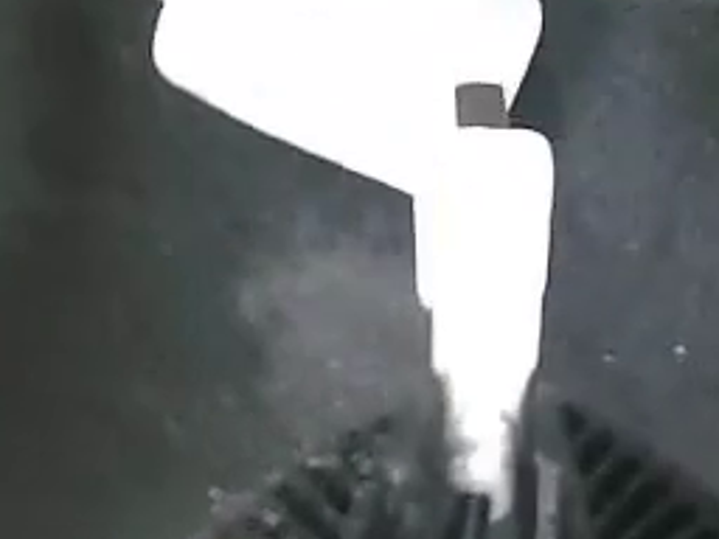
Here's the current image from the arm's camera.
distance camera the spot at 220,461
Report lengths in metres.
approx. 0.233 metres
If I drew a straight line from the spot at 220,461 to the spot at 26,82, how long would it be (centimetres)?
approx. 7.3 centimetres
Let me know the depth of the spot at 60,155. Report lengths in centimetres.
approx. 21.2 centimetres
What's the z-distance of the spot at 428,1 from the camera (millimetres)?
approx. 177 millimetres
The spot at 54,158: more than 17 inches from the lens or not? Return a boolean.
false
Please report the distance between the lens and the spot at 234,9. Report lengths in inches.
approx. 7.1 inches
